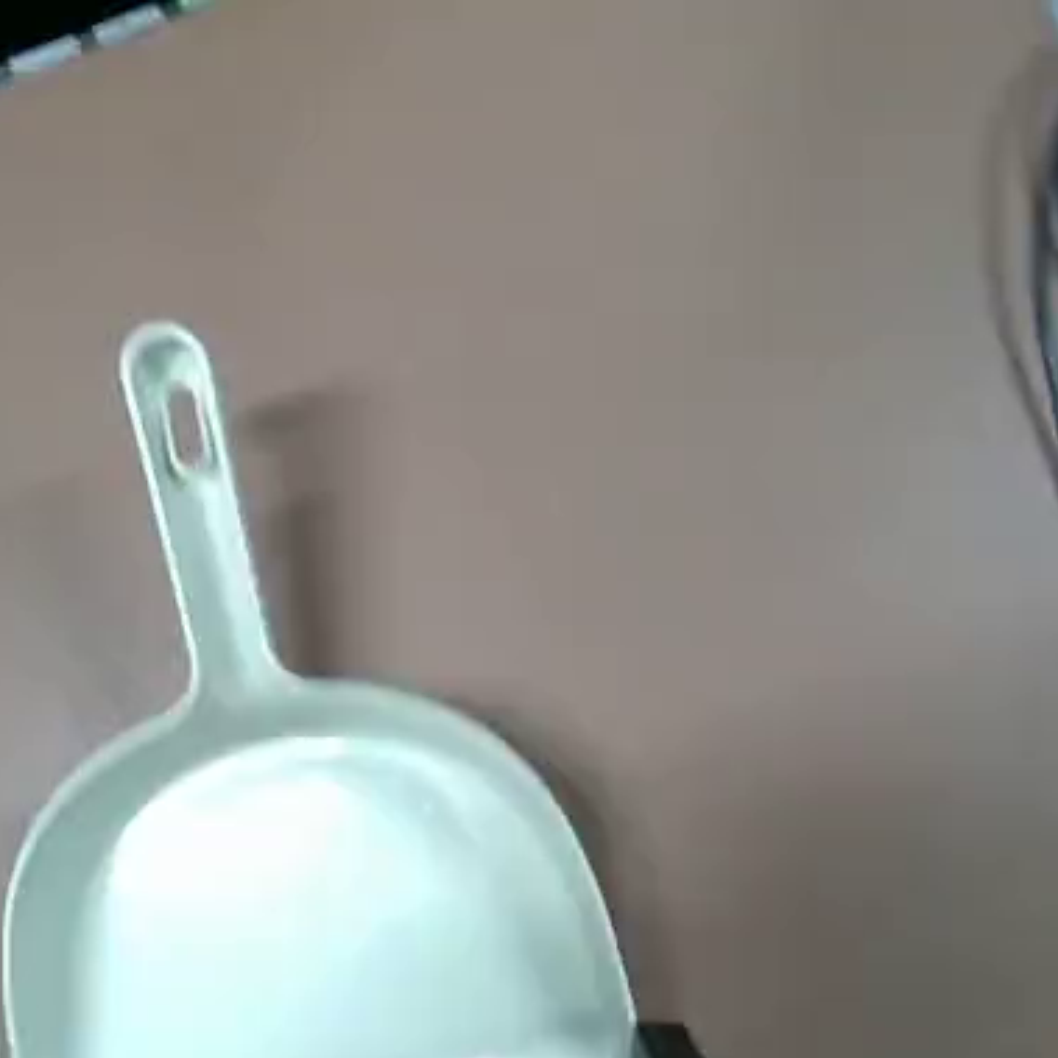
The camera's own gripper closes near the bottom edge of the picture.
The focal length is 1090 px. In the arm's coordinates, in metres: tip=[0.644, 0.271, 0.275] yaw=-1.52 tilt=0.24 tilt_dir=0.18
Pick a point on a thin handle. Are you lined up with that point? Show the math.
Thin handle: pixel (163, 364)
Spot straight below the gripper: (388, 888)
Offset right in the image ≈ -0.072 m
Offset up in the image ≈ 0.179 m
Image right, in the arm's axes = (cos(yaw), sin(yaw)) = (cos(-1.52), sin(-1.52)) = (0.051, -0.999)
Image up, in the arm's axes = (-sin(yaw), cos(yaw)) = (0.999, 0.051)
Move = offset right × image right + offset up × image up = -0.072 × (0.051, -0.999) + 0.179 × (0.999, 0.051) = (0.175, 0.081) m
Target = tip + move = (0.644, 0.271) + (0.175, 0.081) = (0.819, 0.352) m
Length of the move = √(0.175² + 0.081²) = 0.193 m
Lined up (within 0.02 m)? 0.193 ≥ 0.02, so no
